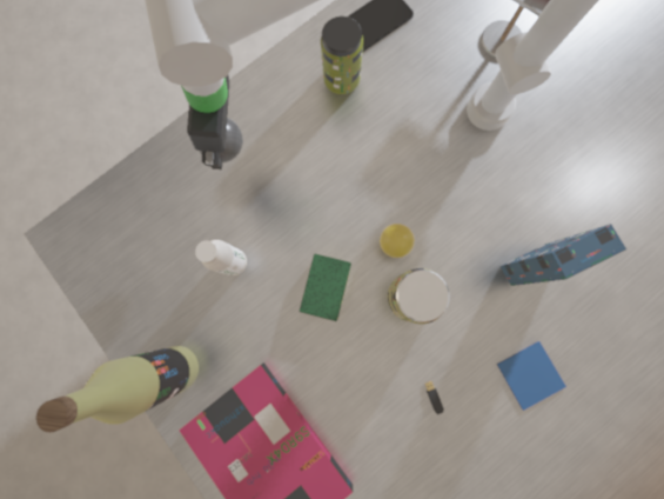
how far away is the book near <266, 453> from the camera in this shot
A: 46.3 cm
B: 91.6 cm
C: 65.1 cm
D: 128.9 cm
C
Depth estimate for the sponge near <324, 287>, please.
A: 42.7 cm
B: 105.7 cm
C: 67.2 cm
C
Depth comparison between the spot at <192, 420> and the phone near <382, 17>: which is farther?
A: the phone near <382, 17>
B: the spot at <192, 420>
A
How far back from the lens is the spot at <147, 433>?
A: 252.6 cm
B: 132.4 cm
B
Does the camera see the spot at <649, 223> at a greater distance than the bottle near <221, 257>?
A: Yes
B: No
A
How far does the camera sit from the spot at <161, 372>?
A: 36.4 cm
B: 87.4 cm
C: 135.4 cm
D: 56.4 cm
D
